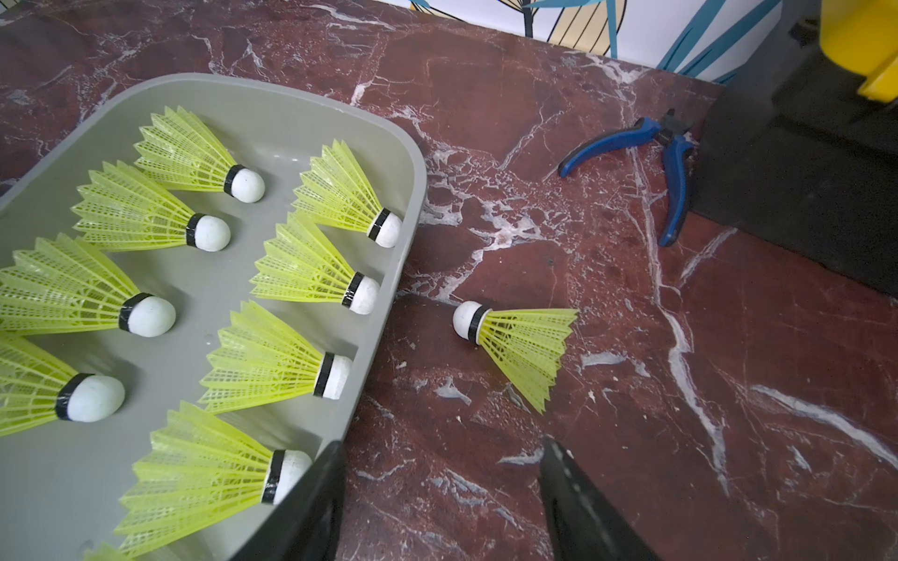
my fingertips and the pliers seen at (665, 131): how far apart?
Around 35.6 cm, I'd say.

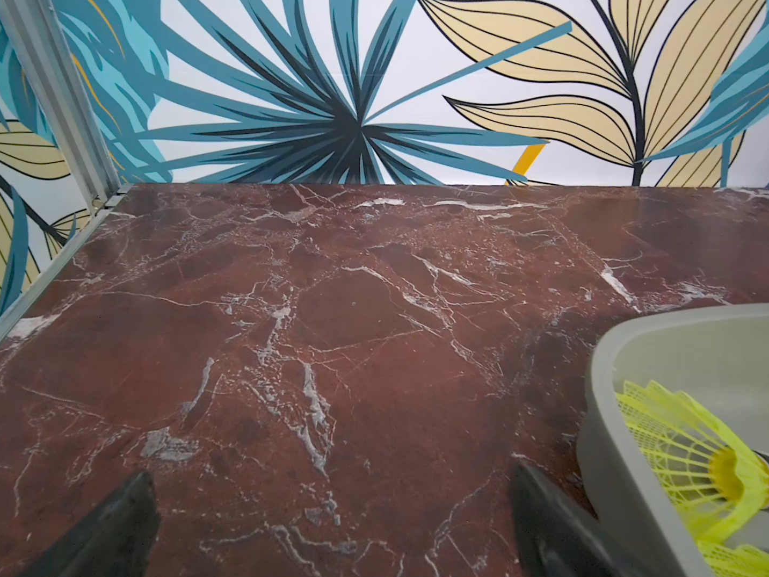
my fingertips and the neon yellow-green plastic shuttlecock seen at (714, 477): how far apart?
Around 17.5 cm, I'd say.

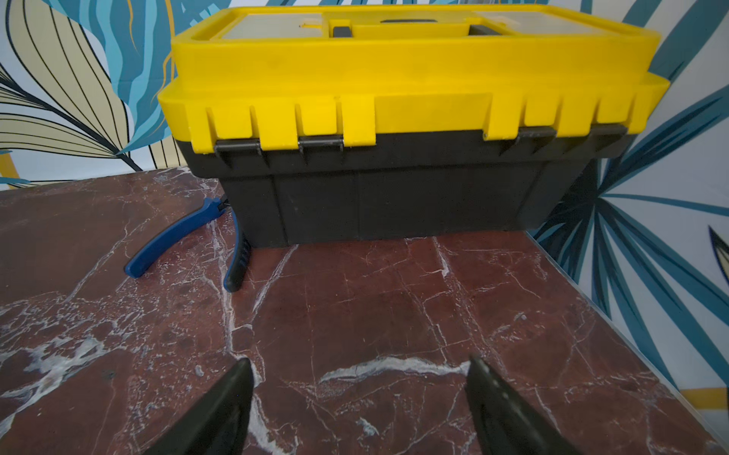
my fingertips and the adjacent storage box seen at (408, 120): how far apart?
Around 14.6 cm, I'd say.

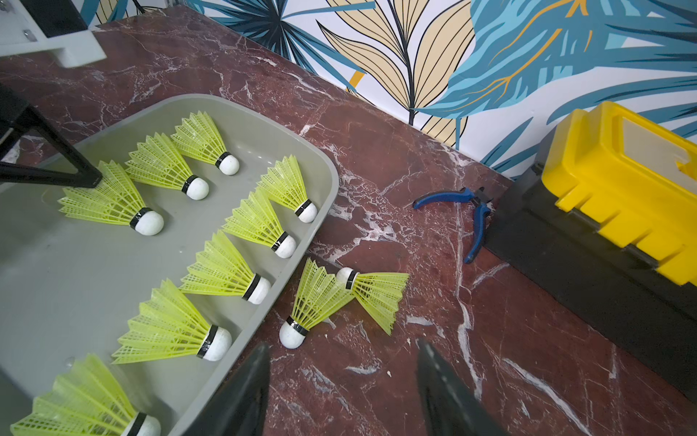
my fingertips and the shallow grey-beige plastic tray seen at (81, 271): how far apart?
Around 30.8 cm, I'd say.

